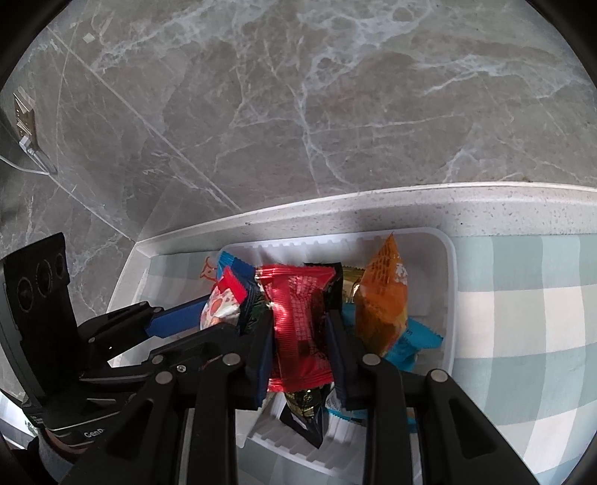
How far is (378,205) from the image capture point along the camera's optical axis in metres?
0.17

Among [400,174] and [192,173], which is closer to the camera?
[400,174]

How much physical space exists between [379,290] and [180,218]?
12.18 inches

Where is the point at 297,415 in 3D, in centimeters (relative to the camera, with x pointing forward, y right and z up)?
(14.8, -0.2, -12.4)

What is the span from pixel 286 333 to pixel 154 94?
8.00 inches

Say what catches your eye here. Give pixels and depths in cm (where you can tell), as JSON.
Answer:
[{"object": "orange packet", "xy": [384, 298], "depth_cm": 12.5}, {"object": "wall socket", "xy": [24, 115]}, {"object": "red foil packet", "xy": [298, 320], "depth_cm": 11.7}, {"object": "lychee packet", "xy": [220, 309], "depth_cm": 13.4}]

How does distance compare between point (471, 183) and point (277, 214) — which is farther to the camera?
point (277, 214)

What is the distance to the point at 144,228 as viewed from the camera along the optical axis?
405mm

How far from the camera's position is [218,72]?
0.346 ft

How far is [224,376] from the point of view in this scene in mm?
70

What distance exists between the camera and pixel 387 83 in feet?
0.31

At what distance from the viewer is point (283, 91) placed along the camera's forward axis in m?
0.12

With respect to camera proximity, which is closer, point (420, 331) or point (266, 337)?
point (266, 337)

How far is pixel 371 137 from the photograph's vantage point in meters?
0.13

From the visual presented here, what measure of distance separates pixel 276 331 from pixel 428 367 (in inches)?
4.23

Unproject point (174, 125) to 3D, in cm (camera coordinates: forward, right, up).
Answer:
(15.3, -10.9, 11.5)

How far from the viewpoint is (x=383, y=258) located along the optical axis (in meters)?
0.15

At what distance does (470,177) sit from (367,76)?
106mm
